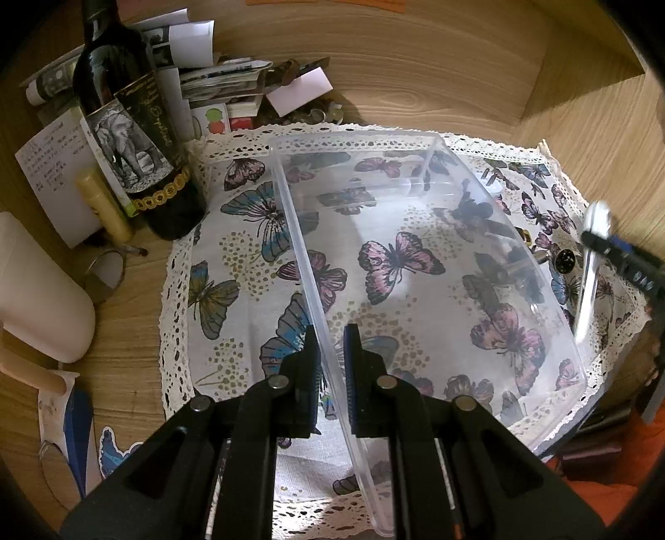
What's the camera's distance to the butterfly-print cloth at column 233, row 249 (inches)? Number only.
8.4

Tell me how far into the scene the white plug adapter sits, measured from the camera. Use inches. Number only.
Not in the image.

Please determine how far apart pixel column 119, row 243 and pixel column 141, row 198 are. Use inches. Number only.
3.9

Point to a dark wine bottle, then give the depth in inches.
column 133, row 137, 5.0 inches

